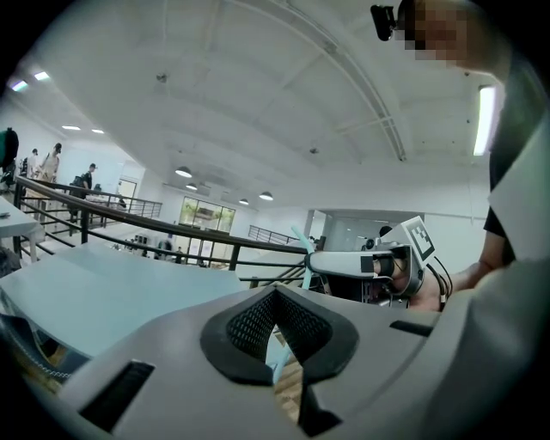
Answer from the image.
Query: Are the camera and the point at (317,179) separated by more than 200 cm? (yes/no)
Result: Yes.
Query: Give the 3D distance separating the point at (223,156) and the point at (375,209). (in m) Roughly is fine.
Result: Approx. 5.32 m.
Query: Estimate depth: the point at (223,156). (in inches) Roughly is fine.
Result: Approx. 180 in.
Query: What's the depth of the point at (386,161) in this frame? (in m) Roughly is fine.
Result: Approx. 2.53 m.
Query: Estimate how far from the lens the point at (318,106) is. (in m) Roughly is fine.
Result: Approx. 1.96 m.
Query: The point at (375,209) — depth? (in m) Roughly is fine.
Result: Approx. 2.75 m.
